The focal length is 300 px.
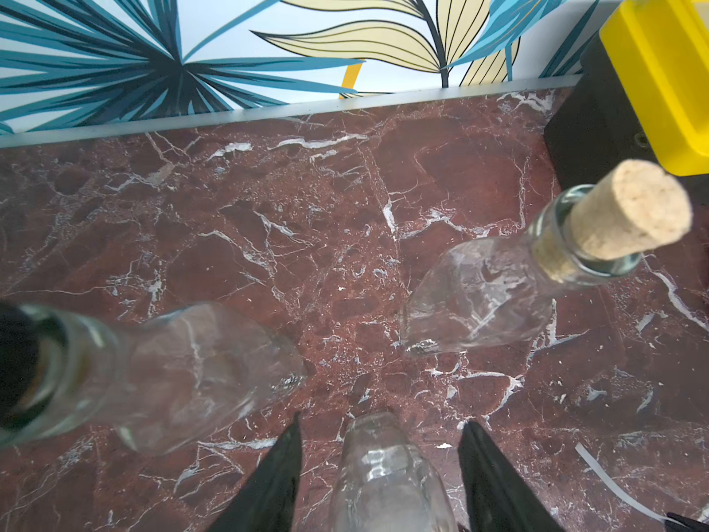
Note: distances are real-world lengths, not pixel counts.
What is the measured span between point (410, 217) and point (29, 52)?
1.429 feet

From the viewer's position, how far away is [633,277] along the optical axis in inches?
13.80

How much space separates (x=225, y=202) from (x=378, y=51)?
0.27 m

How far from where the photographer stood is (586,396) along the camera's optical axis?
0.31 m

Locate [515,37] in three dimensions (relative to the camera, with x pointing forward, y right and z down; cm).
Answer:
(40.1, 22.9, -30.3)

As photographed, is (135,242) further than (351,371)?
Yes

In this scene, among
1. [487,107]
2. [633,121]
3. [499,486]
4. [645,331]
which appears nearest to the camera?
[499,486]

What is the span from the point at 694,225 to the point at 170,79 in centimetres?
71.4

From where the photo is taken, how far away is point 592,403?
0.31 metres

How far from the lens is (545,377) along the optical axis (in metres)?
0.32

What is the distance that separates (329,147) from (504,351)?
0.32 metres

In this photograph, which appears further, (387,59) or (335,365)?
(387,59)

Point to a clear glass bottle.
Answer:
[387,470]

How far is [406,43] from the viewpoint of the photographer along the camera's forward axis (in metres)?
0.39

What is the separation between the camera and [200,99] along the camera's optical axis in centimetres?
41.9

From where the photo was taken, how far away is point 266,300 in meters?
0.34

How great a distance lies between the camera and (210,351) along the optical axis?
0.14m

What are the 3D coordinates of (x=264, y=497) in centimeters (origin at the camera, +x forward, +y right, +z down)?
(6.8, -2.0, 4.8)
